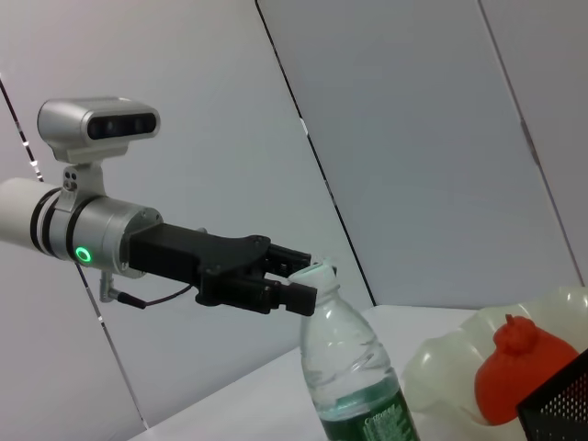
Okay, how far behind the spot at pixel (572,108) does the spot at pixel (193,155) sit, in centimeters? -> 33.8
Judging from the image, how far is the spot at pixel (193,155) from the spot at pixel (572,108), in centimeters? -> 54.3
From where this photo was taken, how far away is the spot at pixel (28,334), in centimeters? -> 76.8
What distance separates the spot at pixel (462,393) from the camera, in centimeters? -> 47.3
